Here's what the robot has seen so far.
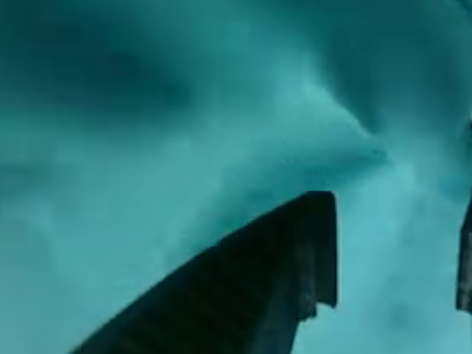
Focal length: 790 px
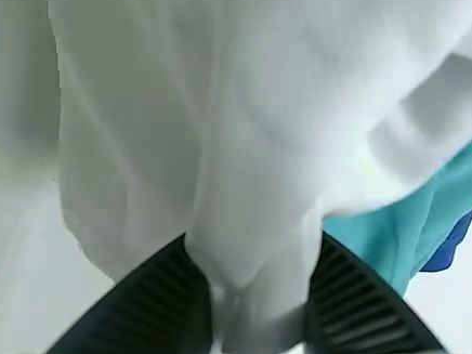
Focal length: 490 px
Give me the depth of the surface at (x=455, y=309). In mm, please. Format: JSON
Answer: {"answer_mm": 339}
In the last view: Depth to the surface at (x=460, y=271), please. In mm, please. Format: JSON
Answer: {"answer_mm": 330}
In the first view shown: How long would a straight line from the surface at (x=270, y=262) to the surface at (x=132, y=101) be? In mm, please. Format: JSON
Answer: {"answer_mm": 47}
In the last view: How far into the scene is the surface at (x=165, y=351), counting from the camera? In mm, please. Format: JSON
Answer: {"answer_mm": 116}
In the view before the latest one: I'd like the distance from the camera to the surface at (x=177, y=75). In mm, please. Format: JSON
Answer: {"answer_mm": 144}
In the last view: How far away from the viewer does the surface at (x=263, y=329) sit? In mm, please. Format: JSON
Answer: {"answer_mm": 141}
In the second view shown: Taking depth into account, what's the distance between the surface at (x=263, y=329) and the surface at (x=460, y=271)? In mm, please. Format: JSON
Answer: {"answer_mm": 238}
